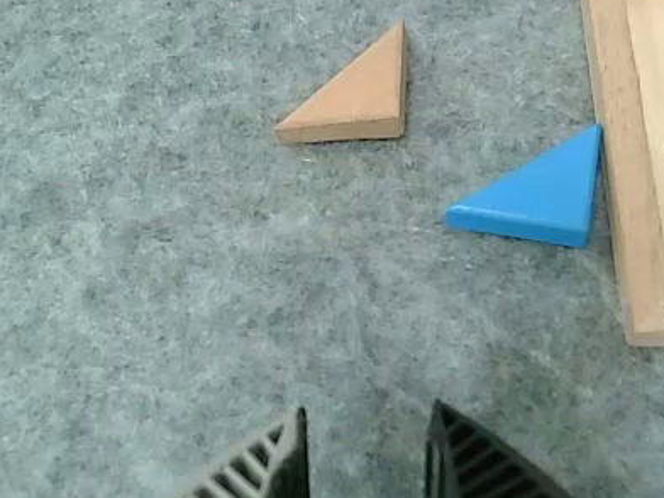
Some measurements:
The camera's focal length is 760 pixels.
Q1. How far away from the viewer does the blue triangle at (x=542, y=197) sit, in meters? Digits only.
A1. 0.185

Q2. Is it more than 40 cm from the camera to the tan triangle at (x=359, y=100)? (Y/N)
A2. N

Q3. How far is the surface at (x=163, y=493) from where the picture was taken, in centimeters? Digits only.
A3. 17.1

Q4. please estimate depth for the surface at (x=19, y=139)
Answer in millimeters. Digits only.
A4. 230

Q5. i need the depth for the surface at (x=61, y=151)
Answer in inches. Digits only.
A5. 8.9

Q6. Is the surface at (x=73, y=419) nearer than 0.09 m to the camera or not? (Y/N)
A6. N

